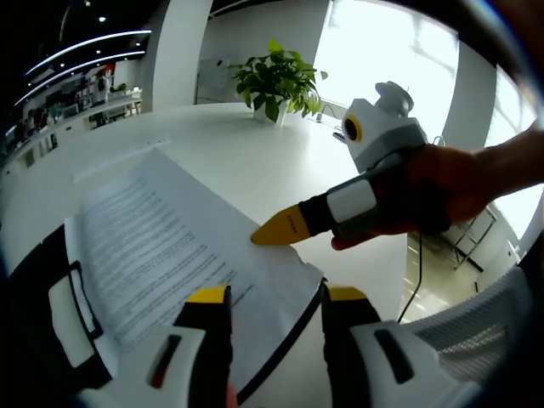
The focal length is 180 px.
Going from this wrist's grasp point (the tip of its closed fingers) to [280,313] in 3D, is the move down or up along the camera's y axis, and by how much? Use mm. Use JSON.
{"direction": "down", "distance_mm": 33}

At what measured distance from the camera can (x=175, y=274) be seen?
136 millimetres

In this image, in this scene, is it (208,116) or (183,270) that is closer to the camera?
(183,270)

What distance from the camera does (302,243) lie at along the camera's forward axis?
0.21 m

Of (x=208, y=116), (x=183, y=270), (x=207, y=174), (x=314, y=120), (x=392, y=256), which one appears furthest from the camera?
(x=314, y=120)

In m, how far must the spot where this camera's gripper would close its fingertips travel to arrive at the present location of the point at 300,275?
0.05

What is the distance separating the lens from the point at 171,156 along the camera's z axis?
0.33 m

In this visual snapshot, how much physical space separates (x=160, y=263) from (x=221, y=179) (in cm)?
18.2

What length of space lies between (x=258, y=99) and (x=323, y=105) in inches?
68.67

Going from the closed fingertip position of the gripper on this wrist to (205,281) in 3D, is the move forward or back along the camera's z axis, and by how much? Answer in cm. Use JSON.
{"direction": "forward", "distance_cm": 2.3}

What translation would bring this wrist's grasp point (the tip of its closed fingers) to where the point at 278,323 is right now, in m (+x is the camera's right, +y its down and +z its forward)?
(-0.001, 0.039, 0.007)

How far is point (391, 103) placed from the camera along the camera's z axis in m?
0.11

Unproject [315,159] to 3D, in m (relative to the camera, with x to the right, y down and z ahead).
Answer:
(0.106, -0.116, 0.450)

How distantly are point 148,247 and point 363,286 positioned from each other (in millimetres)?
239

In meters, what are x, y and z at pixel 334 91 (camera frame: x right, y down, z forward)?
(0.758, -1.437, 1.878)

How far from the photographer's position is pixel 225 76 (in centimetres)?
242.2

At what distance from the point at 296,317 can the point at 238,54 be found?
332.6 cm

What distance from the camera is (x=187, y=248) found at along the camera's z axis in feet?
0.53

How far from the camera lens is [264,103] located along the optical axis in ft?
1.98

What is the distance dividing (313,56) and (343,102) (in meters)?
0.78

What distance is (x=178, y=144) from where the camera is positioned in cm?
38.3

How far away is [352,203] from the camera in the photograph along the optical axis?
11.3cm

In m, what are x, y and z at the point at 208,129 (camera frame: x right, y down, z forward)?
(-0.212, -0.236, 0.510)

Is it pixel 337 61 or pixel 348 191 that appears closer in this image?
pixel 348 191

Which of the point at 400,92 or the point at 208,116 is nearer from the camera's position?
the point at 400,92

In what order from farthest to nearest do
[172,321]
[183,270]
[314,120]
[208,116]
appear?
[314,120] > [208,116] > [183,270] > [172,321]

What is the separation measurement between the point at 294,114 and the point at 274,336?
3.883ft
